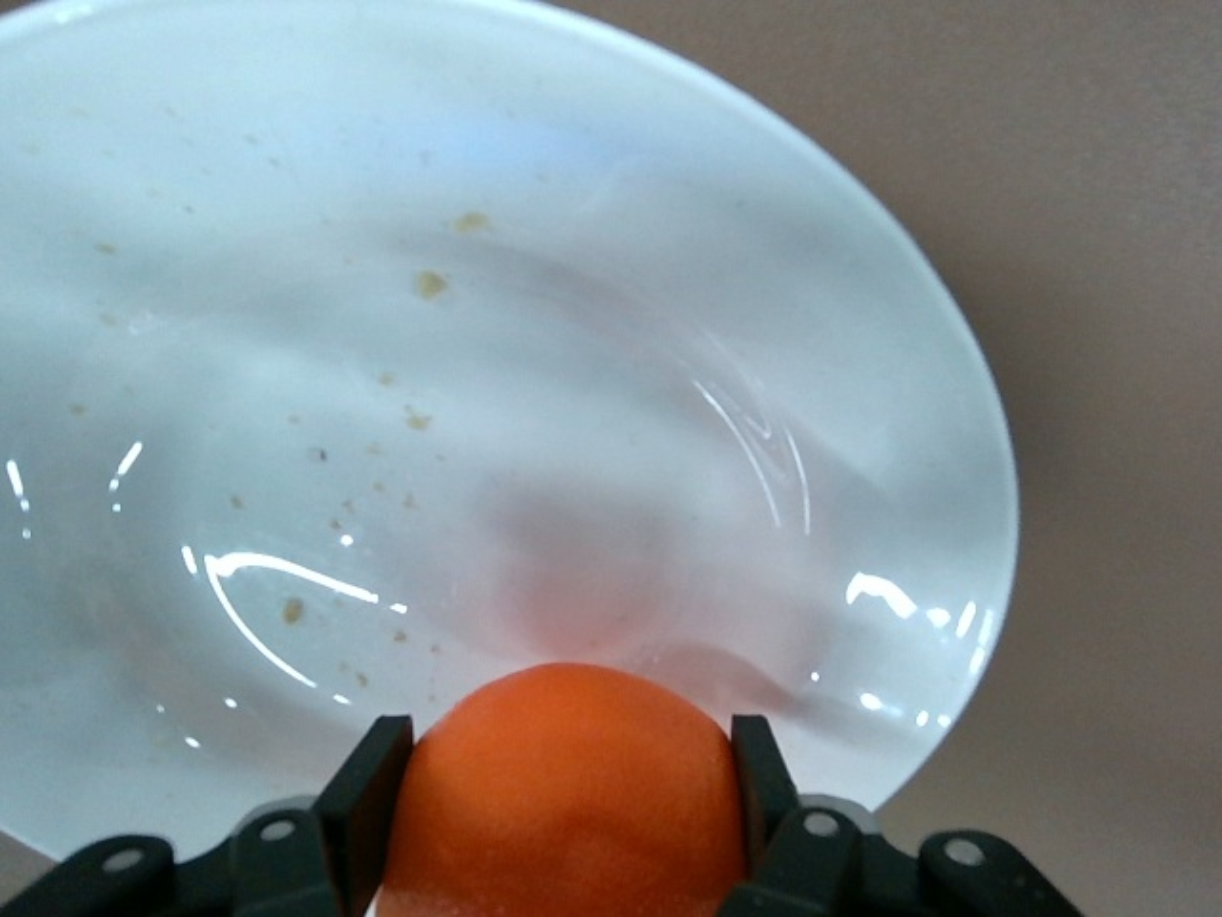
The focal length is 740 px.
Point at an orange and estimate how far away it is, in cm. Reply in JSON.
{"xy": [575, 791], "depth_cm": 12.3}
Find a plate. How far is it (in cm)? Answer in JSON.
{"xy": [451, 348], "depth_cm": 14.2}
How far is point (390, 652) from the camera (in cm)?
18.5
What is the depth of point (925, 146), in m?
0.131
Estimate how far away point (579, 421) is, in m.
0.154
